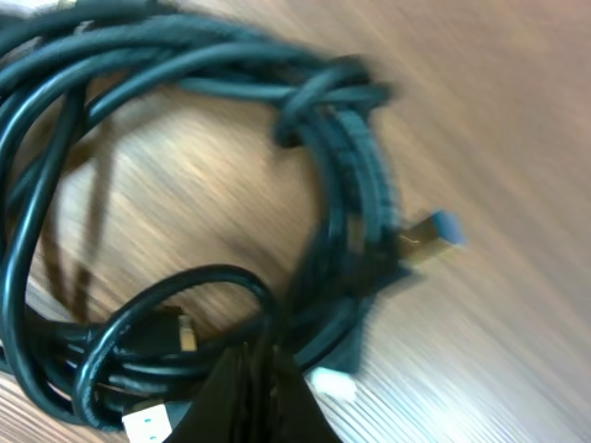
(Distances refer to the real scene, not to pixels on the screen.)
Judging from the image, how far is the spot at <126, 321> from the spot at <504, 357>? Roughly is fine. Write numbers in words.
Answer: sixteen centimetres
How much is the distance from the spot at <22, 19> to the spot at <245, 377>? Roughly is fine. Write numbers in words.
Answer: twelve centimetres
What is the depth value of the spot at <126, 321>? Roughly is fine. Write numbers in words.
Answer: eleven centimetres
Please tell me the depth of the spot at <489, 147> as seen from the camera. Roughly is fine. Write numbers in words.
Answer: seventeen centimetres
